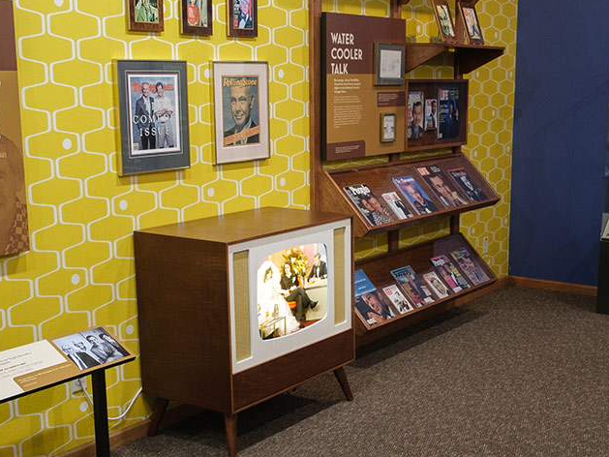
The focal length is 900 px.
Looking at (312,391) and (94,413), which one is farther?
(312,391)

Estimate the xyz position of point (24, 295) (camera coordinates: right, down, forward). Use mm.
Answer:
(-1130, 278, 3827)

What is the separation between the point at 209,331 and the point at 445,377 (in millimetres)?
1639

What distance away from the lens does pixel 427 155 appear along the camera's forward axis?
20.1 feet

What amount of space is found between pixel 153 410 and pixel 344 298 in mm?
1091

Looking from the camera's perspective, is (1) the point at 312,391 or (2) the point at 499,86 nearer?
(1) the point at 312,391

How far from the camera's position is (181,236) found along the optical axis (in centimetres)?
404

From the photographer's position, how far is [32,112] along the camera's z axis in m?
3.76

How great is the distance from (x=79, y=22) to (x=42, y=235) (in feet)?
2.96

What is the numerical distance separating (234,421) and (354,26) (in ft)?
7.93

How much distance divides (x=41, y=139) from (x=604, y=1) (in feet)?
14.9

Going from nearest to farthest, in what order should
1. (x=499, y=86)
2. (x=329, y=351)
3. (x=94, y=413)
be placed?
(x=94, y=413) < (x=329, y=351) < (x=499, y=86)

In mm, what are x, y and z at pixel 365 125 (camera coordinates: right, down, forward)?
(378, -621, 5415)

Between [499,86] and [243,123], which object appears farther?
[499,86]

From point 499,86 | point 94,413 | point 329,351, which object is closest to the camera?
point 94,413

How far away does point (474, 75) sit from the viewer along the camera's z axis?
21.6 ft

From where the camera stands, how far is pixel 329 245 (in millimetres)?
4548

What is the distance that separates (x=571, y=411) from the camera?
4479 millimetres

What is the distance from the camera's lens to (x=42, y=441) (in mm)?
3968

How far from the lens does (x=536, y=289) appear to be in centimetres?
712

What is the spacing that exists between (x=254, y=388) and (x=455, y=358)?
1.68 m

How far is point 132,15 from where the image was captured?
408 cm

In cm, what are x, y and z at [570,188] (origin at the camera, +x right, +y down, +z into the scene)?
(212, -32, 692)
